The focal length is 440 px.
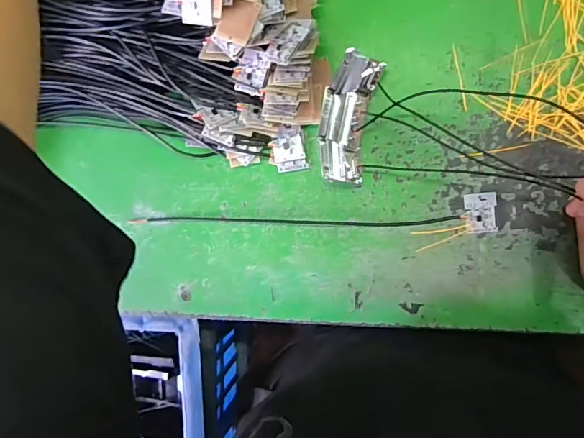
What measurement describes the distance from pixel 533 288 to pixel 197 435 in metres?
0.355

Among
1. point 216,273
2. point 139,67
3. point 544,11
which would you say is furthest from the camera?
point 216,273

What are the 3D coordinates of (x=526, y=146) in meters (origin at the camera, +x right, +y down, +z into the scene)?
(0.185, -0.058, 0.326)

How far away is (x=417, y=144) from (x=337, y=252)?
0.111 m

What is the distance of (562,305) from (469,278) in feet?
0.255

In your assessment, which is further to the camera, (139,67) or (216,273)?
(216,273)

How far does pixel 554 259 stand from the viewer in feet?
1.070

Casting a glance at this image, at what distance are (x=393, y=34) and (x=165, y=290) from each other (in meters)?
0.293

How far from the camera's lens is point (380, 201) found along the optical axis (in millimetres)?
358

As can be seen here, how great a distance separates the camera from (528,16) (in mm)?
316

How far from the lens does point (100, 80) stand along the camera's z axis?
38.8 cm

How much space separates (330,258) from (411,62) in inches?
6.83

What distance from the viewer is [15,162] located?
0.220 m

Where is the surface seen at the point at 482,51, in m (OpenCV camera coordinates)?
(0.149, -0.131, 0.326)

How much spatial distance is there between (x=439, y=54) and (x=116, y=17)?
0.253 meters

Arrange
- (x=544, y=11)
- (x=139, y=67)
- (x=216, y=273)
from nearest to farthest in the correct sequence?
(x=544, y=11) < (x=139, y=67) < (x=216, y=273)

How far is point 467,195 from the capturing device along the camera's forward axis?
340 millimetres

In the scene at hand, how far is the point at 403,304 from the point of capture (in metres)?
0.361

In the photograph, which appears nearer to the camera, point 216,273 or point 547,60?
point 547,60

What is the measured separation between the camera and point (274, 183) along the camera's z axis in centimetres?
37.7

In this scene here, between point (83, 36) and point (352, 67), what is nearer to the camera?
point (352, 67)

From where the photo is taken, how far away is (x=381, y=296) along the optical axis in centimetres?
36.6

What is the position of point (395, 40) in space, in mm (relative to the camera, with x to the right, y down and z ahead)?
(83, -142, 345)
